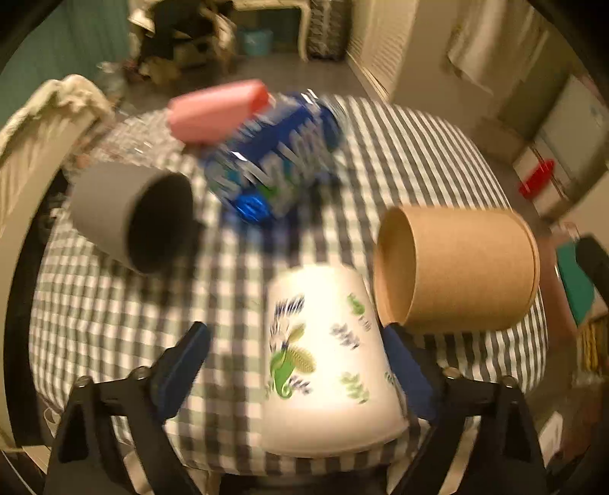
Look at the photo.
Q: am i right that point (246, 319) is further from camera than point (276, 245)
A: no
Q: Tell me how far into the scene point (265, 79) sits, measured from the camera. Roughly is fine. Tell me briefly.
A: Close to 51in.
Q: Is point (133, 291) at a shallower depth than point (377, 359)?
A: no
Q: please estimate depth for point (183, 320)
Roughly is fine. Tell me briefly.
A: Close to 6in.
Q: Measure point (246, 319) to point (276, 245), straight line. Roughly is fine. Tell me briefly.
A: roughly 2in
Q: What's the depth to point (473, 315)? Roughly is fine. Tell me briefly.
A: 4in.
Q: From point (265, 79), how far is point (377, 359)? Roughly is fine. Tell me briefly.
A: Roughly 72in in a straight line.
